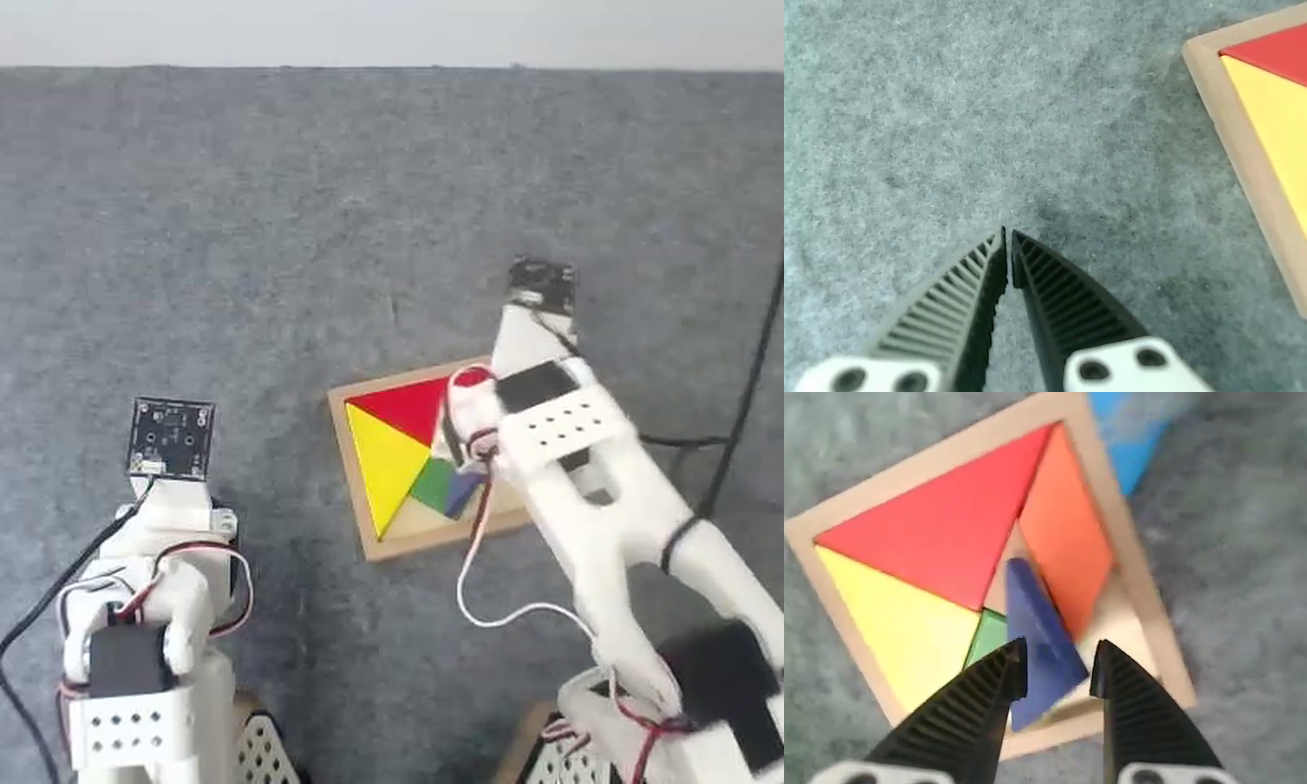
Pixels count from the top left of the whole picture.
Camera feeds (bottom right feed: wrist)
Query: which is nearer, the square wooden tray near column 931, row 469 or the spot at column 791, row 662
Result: square wooden tray near column 931, row 469
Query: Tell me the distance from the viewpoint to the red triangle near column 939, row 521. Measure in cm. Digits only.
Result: 13.9
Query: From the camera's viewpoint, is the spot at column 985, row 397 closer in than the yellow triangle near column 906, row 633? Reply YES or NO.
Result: YES
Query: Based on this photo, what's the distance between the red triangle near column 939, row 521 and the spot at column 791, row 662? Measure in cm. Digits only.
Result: 10.8
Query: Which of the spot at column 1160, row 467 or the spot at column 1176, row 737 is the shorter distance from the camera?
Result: spot at column 1176, row 737
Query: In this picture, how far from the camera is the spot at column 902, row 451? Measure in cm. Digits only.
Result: 14.4
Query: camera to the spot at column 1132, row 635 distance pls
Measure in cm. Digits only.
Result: 14.1
